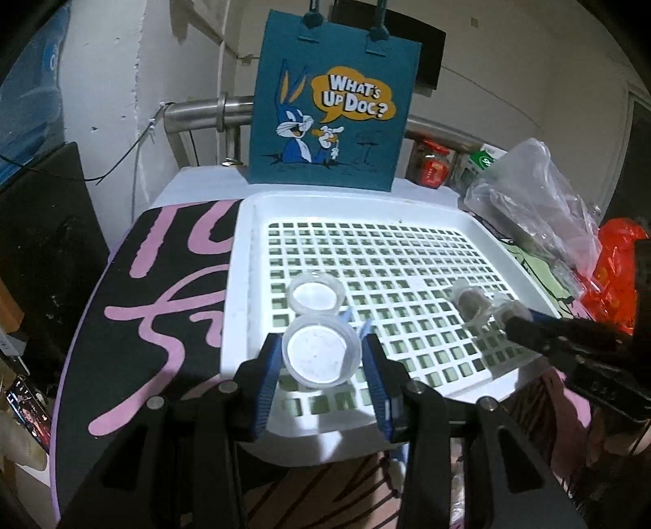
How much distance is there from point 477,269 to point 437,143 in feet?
1.290

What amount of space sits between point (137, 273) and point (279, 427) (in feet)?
0.632

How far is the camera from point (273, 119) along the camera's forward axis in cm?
32.8

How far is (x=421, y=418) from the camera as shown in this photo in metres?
0.059

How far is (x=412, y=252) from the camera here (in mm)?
262

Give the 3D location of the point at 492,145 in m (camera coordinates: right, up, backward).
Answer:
(0.436, 0.331, -0.469)

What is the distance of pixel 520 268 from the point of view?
236 millimetres

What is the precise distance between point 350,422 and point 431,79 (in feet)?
5.982

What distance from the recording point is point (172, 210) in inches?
10.80

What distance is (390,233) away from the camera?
0.927ft

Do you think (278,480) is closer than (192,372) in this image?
Yes

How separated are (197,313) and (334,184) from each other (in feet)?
1.066

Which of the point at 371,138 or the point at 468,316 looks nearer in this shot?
the point at 468,316

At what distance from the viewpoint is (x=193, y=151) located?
1.711 feet

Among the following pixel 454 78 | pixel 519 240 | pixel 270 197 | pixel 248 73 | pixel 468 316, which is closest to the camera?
pixel 468 316

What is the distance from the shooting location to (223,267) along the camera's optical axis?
0.218 meters

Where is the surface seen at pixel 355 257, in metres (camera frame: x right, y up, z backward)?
(0.032, 0.017, -0.240)
